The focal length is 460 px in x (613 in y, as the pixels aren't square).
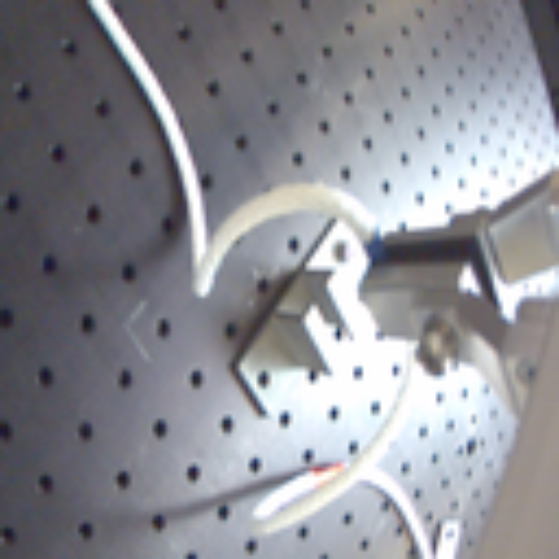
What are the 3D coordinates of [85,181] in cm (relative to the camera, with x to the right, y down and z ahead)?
(-8.3, -3.2, 17.8)

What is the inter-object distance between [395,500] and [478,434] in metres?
0.12

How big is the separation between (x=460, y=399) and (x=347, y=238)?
159 millimetres

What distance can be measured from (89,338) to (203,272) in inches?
2.08

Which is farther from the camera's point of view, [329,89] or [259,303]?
[329,89]

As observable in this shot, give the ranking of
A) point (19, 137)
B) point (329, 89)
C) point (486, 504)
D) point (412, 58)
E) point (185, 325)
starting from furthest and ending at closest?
1. point (486, 504)
2. point (412, 58)
3. point (329, 89)
4. point (185, 325)
5. point (19, 137)

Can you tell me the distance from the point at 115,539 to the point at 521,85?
0.45 m

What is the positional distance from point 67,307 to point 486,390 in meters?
0.34

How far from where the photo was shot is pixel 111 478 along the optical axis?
18.6 cm

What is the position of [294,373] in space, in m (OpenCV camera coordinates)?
(0.006, 0.036, 0.240)

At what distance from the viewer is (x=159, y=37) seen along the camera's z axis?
194 mm

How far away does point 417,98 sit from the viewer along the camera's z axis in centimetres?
30.2

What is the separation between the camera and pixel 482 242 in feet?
0.36

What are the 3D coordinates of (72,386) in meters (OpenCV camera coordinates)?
(-0.088, 0.032, 0.176)

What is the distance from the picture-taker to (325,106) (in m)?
0.25

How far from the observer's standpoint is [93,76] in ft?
0.58

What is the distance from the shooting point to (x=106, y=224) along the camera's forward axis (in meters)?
0.18

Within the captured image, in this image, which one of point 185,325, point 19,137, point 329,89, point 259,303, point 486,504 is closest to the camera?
point 19,137

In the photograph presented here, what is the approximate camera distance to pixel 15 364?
6.38 inches

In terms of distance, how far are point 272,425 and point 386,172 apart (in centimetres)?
13.8

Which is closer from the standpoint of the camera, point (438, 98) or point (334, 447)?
point (334, 447)

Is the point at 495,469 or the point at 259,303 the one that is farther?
the point at 495,469

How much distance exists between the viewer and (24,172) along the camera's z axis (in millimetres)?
162
